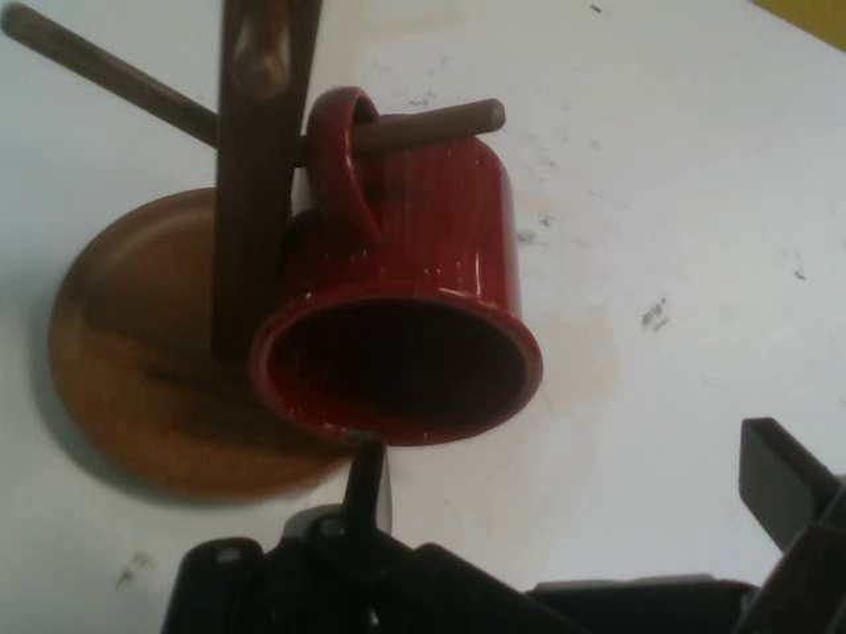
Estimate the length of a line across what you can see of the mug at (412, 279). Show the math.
True size ≈ 8.0 cm
Edge pixels: (287, 249), (518, 306)
Size in pixels = √((518 − 287)² + (306 − 249)²) = 238 px
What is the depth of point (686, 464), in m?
0.388
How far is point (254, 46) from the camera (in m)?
0.194
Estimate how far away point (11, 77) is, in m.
0.407
